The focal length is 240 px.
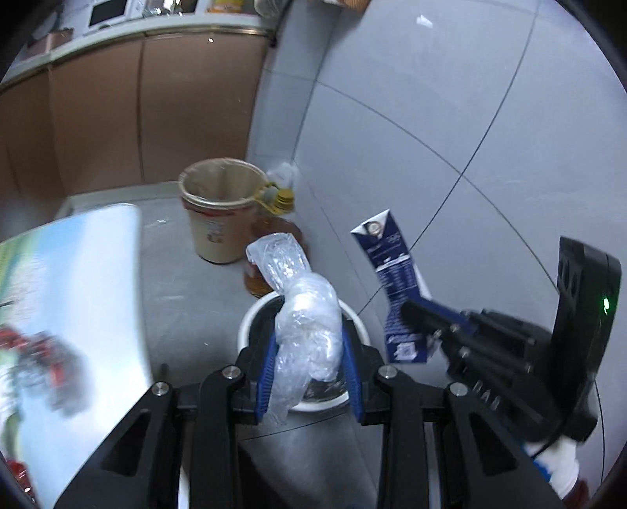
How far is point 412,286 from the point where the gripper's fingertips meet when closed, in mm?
96

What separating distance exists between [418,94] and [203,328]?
0.754 meters

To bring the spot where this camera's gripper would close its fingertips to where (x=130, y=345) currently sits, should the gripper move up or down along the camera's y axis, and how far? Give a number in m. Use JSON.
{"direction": "down", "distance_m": 0.035}

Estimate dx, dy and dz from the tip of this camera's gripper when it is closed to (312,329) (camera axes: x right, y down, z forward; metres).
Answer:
(0.001, -0.006, -0.027)

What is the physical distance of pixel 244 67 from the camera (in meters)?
0.615

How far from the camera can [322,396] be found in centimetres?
40.4

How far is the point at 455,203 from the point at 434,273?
10.9 centimetres

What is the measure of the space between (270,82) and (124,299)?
70.1cm

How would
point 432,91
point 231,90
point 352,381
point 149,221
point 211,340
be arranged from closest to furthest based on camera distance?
point 352,381, point 432,91, point 211,340, point 231,90, point 149,221

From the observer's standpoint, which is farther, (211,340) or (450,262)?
(211,340)

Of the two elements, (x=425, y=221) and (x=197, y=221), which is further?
(x=197, y=221)

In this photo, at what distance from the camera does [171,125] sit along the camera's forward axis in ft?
2.249

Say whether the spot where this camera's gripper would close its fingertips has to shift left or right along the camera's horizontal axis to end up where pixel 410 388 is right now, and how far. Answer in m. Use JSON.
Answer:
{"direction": "right", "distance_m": 0.034}

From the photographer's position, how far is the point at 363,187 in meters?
0.463

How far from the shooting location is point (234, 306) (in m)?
0.710

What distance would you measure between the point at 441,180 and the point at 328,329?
0.294m

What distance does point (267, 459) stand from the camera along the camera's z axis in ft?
1.456

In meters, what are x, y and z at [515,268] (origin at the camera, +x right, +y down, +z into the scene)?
(0.234, 0.005, 0.200)

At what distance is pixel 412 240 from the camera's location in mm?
357

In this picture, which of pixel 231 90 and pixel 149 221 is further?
pixel 149 221

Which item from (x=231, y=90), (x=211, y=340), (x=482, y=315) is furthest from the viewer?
(x=231, y=90)

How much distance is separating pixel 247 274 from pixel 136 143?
0.704 m

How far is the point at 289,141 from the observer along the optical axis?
29.69 inches

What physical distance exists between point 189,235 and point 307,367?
0.883 meters

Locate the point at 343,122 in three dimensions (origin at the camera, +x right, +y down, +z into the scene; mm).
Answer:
(78, -338, 499)

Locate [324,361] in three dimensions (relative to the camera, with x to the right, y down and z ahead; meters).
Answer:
(0.006, 0.043, 0.100)

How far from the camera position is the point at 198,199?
0.569 meters
